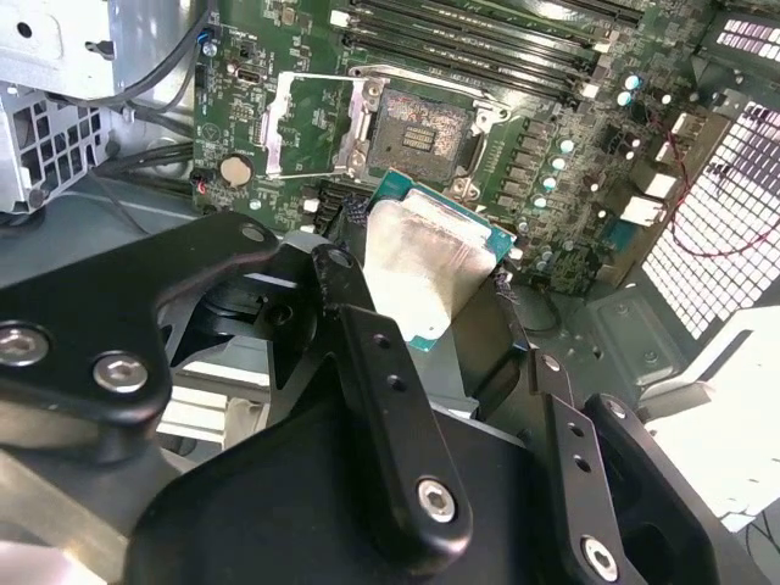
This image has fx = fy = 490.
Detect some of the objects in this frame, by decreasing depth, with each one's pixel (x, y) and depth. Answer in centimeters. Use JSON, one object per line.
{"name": "black cable", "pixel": [177, 188], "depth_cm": 34.9}
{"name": "black cable", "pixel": [149, 116], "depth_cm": 32.2}
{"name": "metal CPU socket", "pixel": [423, 139], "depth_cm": 30.8}
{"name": "green computer motherboard", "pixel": [531, 116], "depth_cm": 30.2}
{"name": "black RAM slot", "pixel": [541, 57], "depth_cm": 28.0}
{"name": "black RAM slot", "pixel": [368, 42], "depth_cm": 27.8}
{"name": "black cable", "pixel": [190, 38], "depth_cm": 25.2}

